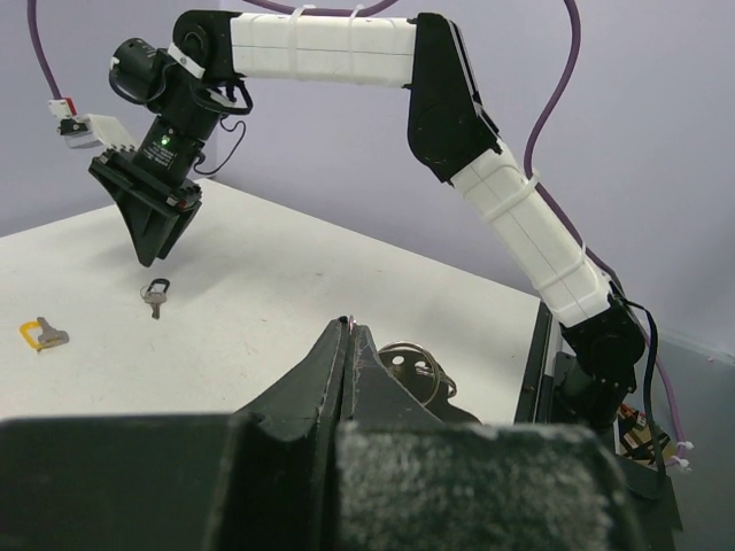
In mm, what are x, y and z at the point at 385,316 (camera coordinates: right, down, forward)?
(28, 49, 620)

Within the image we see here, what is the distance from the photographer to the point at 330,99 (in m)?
0.815

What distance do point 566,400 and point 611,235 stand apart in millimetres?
334

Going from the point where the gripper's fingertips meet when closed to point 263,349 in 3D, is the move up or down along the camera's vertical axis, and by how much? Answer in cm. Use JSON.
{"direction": "down", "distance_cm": 6.1}

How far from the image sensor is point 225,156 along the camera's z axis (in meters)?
0.964

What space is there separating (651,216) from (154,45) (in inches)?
32.73

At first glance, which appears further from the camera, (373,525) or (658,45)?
(658,45)

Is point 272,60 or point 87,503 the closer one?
point 87,503

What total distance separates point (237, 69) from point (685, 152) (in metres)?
0.606

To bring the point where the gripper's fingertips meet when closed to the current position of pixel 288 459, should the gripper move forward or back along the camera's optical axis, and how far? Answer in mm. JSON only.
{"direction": "back", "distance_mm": 105}

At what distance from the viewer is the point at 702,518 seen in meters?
0.423

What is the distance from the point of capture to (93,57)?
64.9 centimetres

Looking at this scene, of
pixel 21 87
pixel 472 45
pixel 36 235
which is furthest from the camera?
pixel 472 45

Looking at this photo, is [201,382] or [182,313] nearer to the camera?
[201,382]

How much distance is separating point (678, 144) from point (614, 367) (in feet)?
1.264

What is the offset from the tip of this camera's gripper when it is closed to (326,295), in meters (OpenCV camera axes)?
(-0.049, 0.004, 0.486)

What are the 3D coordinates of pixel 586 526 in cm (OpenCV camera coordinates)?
(1.4, 1.6, 2.9)

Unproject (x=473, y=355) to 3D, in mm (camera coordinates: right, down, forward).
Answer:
(140, 96, 581)

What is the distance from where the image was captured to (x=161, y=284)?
585mm

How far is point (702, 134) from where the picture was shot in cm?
61.2

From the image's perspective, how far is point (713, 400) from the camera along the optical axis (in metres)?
0.590

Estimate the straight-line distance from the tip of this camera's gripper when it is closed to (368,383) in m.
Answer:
0.057

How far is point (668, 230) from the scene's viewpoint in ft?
2.203

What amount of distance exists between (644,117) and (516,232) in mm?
372

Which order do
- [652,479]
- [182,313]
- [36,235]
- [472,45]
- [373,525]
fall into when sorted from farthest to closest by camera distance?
[472,45] > [36,235] > [182,313] > [652,479] > [373,525]

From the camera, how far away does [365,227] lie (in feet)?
2.902

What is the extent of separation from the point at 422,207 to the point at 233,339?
1.450ft
